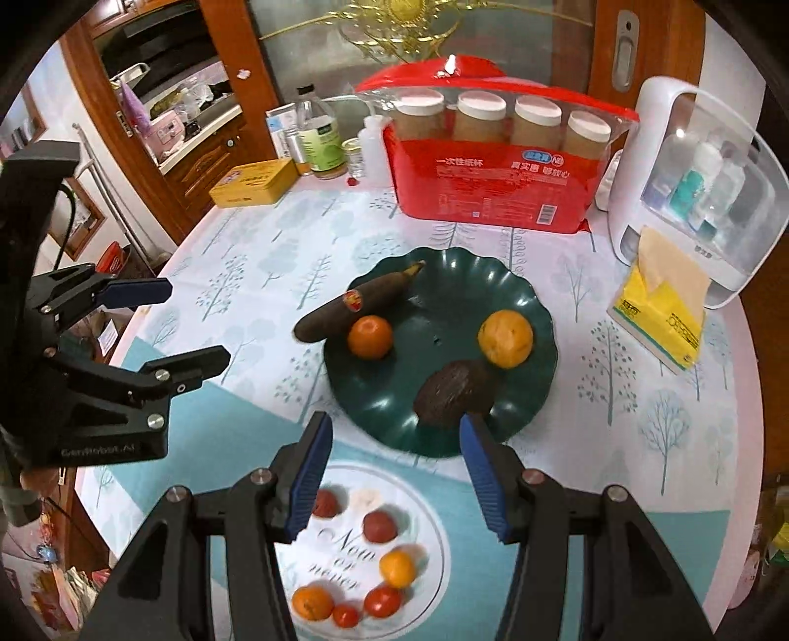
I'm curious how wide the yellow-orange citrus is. Close to 2.1 inches.
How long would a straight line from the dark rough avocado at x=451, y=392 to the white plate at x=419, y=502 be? Somewhere around 4.4 inches.
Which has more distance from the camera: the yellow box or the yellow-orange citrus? The yellow box lies farther out.
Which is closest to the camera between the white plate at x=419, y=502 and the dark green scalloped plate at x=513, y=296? Looks like the white plate.
